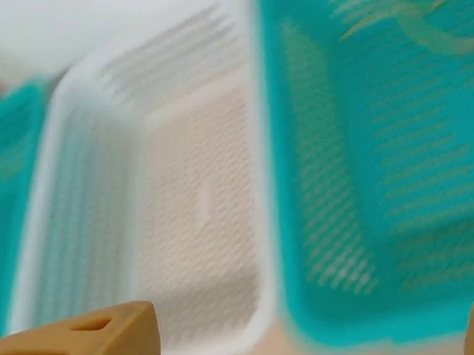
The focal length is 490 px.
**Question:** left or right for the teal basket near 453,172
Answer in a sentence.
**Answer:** Aligning the TCP with the teal basket near 453,172 requires a shift to the right.

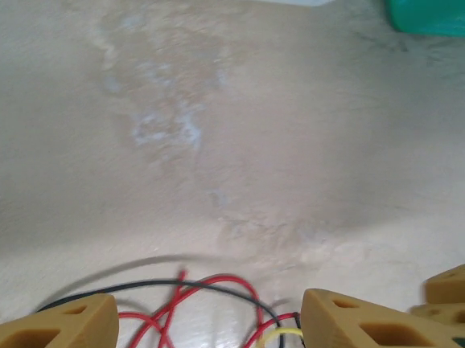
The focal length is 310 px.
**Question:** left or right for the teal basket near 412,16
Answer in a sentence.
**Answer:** Aligning the TCP with the teal basket near 412,16 requires a shift to the right.

